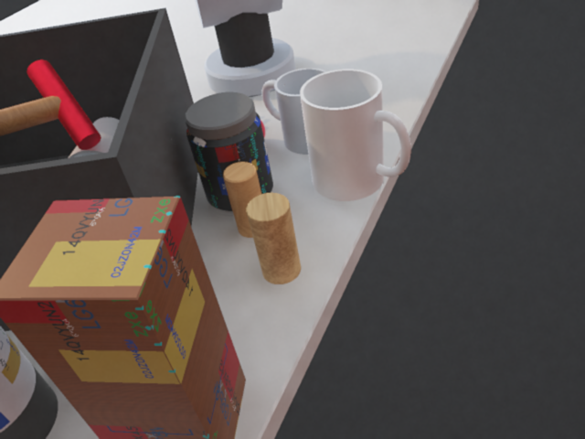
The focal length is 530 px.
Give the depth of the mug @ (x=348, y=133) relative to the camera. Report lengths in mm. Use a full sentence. The distance from the camera to the mug @ (x=348, y=133) comes out to 510 millimetres.
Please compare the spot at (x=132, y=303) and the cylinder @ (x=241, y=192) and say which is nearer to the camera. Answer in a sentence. Comparing the spot at (x=132, y=303) with the cylinder @ (x=241, y=192), the nearer to the camera is the spot at (x=132, y=303).
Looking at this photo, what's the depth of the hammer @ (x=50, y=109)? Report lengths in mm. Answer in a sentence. The distance from the camera to the hammer @ (x=50, y=109) is 561 millimetres.
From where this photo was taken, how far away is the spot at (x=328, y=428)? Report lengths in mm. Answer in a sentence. The spot at (x=328, y=428) appears at a camera distance of 1248 millimetres.
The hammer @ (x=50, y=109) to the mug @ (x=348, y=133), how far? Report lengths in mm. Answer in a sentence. The segment joining the hammer @ (x=50, y=109) and the mug @ (x=348, y=133) has a length of 319 millimetres.
